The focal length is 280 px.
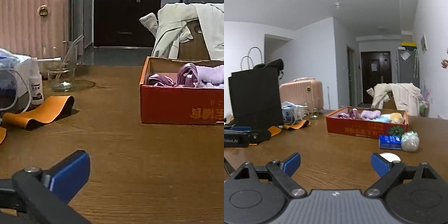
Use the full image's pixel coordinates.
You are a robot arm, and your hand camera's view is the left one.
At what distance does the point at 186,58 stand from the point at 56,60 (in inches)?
32.46

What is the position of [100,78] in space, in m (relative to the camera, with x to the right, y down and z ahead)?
(-0.030, -0.089, 0.751)

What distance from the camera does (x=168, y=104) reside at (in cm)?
47.2

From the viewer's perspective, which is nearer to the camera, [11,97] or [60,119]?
[60,119]

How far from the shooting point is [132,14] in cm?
474.5

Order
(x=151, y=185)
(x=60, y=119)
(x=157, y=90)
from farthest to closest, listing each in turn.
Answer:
(x=60, y=119), (x=157, y=90), (x=151, y=185)

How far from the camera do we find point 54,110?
1.727 feet

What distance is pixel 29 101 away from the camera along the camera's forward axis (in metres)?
0.55

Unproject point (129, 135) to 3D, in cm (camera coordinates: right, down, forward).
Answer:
(2.8, 3.7, 45.8)

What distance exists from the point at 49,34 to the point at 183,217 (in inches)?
21.91

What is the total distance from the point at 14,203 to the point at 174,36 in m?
1.29

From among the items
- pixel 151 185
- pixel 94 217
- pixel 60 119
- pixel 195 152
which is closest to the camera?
pixel 94 217

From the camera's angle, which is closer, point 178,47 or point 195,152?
point 195,152

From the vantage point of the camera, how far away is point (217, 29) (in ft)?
4.10

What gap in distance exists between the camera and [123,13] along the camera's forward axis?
15.613 ft

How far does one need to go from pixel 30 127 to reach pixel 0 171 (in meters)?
0.13

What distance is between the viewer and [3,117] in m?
0.49

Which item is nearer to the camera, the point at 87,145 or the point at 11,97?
the point at 87,145

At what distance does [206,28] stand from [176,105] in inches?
36.98

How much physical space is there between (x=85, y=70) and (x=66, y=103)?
0.995 feet

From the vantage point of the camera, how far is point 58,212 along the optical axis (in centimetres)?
7.7

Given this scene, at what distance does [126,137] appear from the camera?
17.76 inches

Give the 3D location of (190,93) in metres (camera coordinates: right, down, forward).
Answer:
(0.128, -0.030, 0.455)
